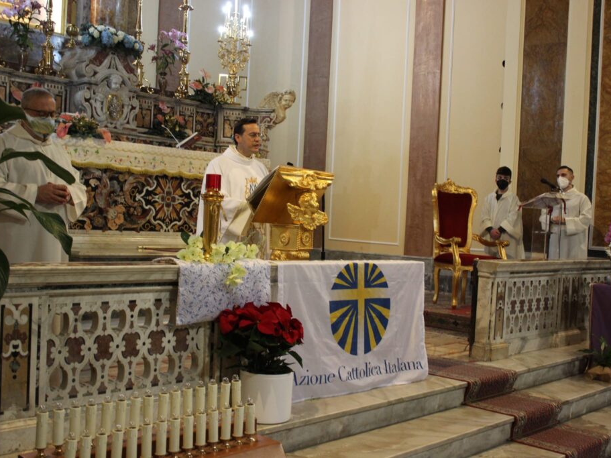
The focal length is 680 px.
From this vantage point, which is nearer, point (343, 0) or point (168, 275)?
point (168, 275)

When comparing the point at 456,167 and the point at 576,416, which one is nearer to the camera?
the point at 576,416

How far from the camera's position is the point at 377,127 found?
9.78 m

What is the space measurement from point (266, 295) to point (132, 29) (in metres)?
5.22

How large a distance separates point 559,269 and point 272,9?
7147 millimetres

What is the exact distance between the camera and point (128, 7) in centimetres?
767

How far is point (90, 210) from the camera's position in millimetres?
6187

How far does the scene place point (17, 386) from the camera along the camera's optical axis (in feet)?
9.12

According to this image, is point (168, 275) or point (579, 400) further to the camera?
point (579, 400)

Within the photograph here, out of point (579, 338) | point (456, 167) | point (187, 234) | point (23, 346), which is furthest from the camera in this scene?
point (456, 167)

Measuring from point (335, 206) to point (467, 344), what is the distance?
4796 millimetres

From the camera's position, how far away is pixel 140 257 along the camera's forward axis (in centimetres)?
605

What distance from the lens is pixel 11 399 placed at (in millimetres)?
2759

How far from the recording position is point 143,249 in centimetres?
598

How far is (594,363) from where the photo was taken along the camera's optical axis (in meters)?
5.86

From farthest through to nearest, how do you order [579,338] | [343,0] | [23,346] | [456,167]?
1. [343,0]
2. [456,167]
3. [579,338]
4. [23,346]

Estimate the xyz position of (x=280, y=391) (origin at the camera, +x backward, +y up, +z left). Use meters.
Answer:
(-3.33, -0.80, 0.12)

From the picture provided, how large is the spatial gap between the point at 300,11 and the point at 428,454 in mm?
8773

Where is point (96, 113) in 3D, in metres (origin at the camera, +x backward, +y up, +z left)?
(-6.68, 1.14, 2.05)

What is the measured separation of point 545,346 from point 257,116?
4161 millimetres

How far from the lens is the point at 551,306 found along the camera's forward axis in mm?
6095

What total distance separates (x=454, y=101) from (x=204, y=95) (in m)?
3.24

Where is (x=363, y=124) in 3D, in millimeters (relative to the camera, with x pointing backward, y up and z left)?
(-10002, 1541, -850)
